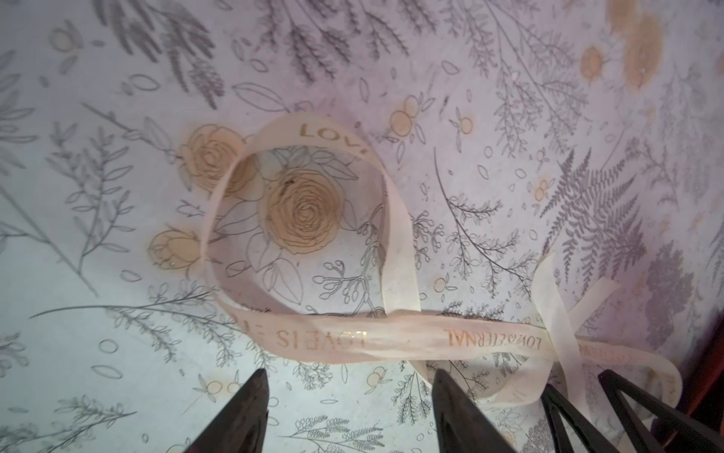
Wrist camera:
The distance between the lens and the surface at x=440, y=399 is 8.5 cm.
In camera coordinates, the surface at x=94, y=141 has a depth of 9.2 cm.
The distance between the lens and the surface at x=83, y=145 is 9.1 cm.
Comparing how far the surface at x=452, y=86 and the surface at x=175, y=130 are from the camera, the nearer is the surface at x=175, y=130.
Straight-line distance, the surface at x=440, y=399 to the surface at x=175, y=130: 13.5 cm.
In camera coordinates, the surface at x=538, y=385 has a depth of 21.4 cm.
The camera sees the surface at x=178, y=202 at a depth of 10.5 cm.
